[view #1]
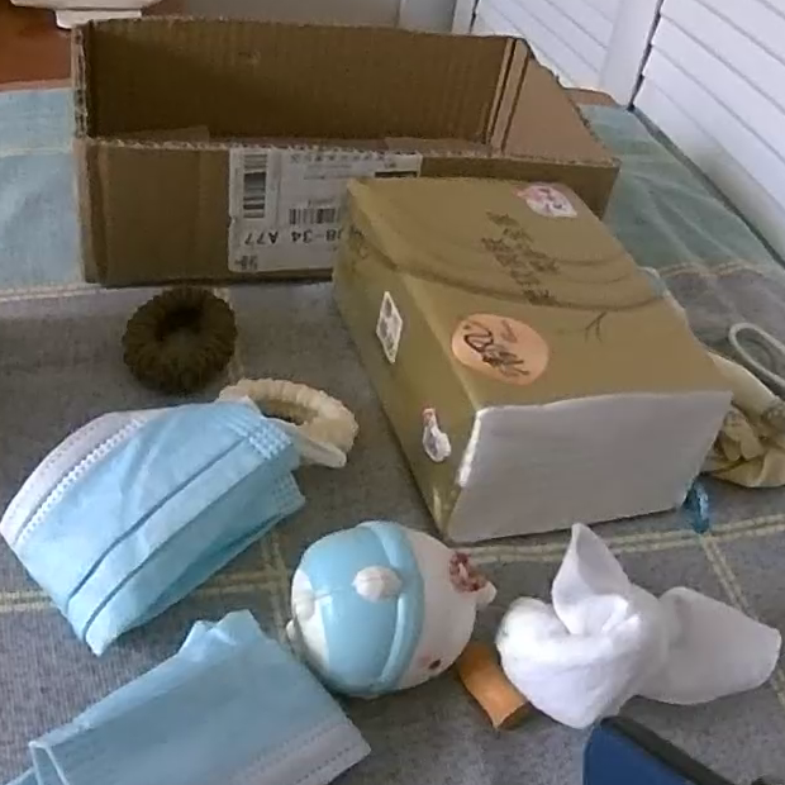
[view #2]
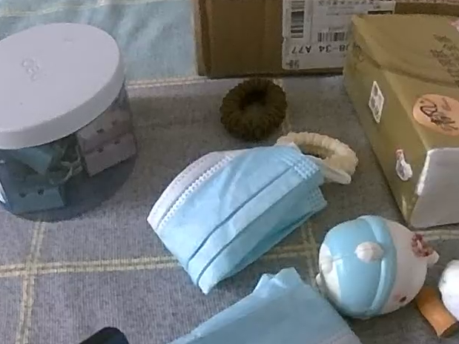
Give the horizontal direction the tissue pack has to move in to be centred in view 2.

left

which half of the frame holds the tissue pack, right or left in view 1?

right

